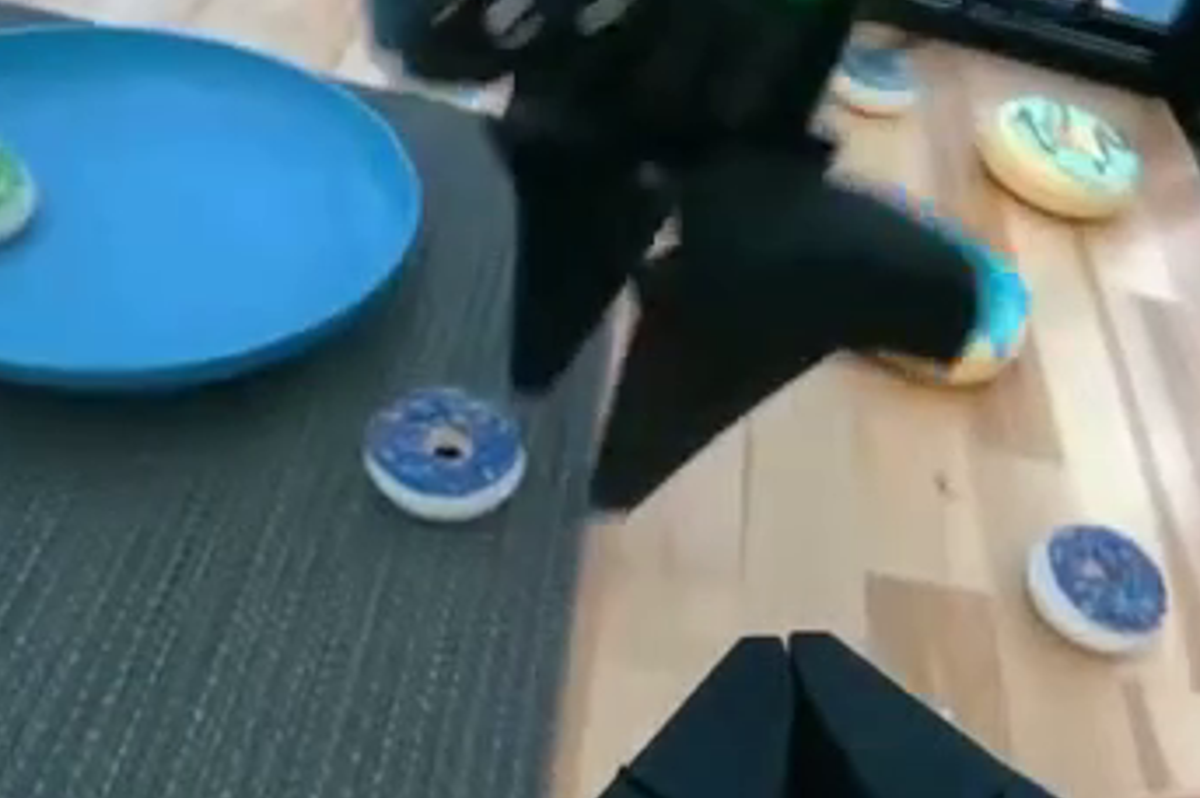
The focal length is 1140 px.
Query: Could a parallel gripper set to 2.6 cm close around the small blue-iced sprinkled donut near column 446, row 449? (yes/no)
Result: no
